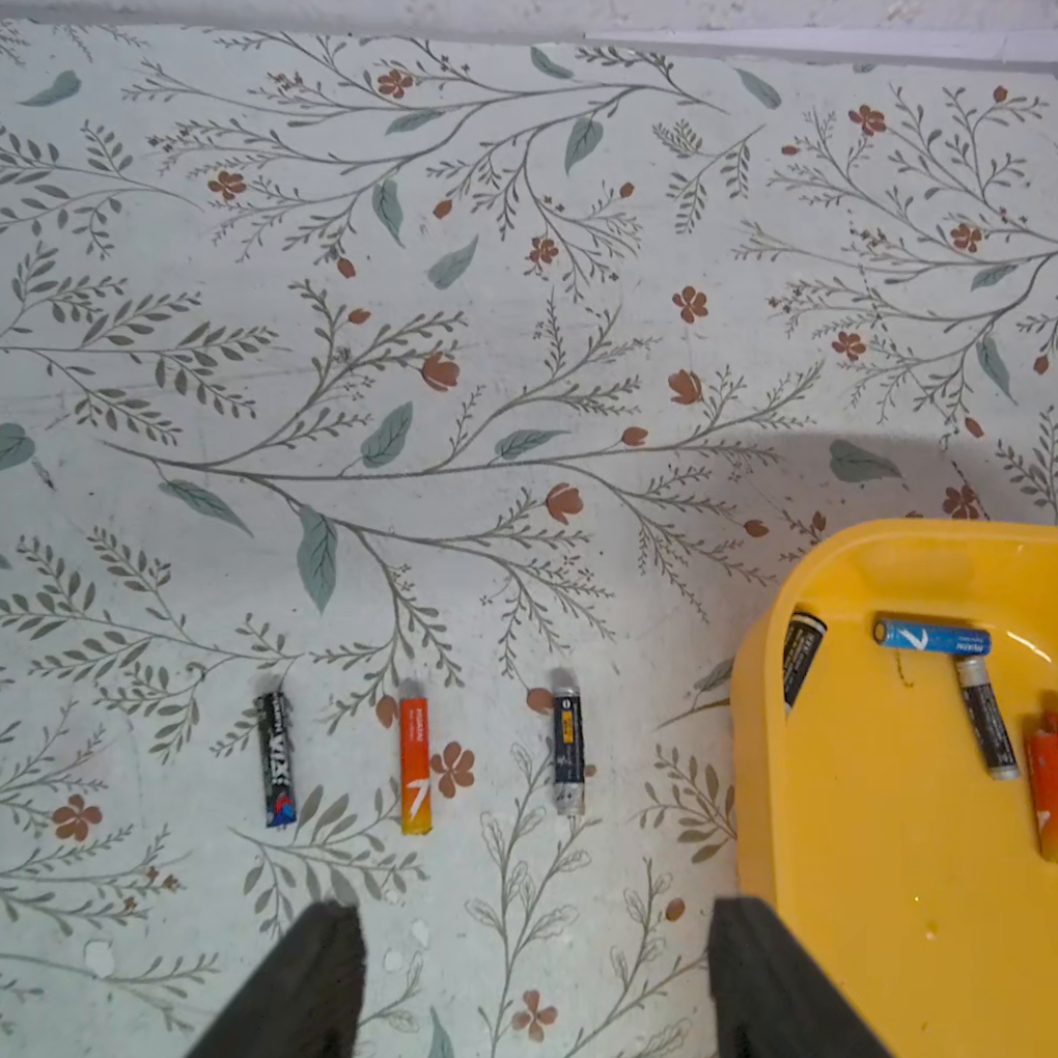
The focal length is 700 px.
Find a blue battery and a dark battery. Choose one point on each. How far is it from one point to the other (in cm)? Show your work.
Blue battery: pixel (902, 633), depth ≈ 26.4 cm
Dark battery: pixel (273, 711), depth ≈ 24.2 cm
Offset across the image ≈ 23.1 cm
Depth offset = 26.4 − 24.2 = 2.2 cm
Distance = √(offset across the image² + depth offset²) = √(23.1² + 2.2²) = 23.2 cm
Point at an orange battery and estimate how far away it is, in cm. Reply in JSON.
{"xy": [418, 818], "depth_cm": 23.7}
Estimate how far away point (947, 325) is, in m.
0.32
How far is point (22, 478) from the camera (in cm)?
26.5
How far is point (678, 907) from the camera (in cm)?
24.4
